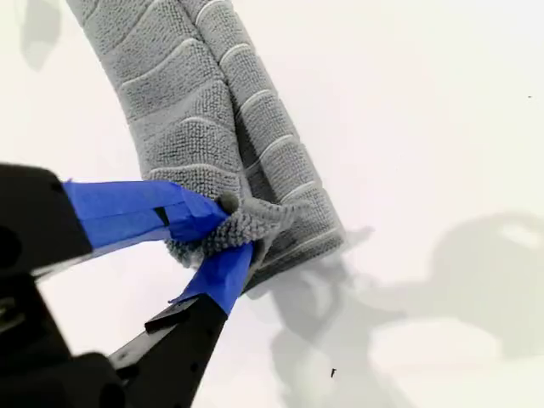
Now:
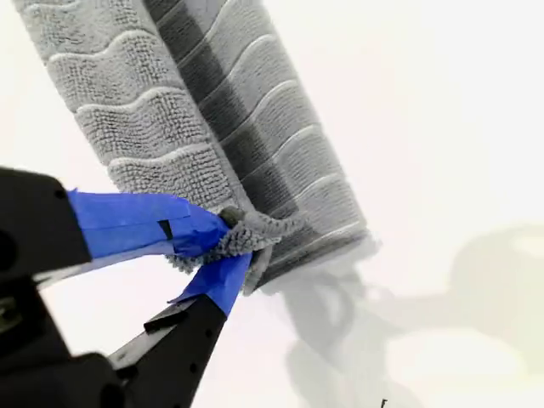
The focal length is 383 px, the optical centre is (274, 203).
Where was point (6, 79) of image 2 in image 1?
out of view
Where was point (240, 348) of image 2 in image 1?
hidden
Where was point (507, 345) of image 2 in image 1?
[441, 313]
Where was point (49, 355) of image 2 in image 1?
on the gripper
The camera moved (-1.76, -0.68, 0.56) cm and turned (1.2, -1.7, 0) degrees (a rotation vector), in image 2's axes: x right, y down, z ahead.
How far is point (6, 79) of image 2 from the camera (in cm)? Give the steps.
Same point in image 1: out of view, so can't triangulate
Estimated depth: about 30.4 cm
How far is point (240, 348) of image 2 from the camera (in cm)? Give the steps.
Same point in image 1: hidden, so can't triangulate
Estimated depth: about 20.5 cm
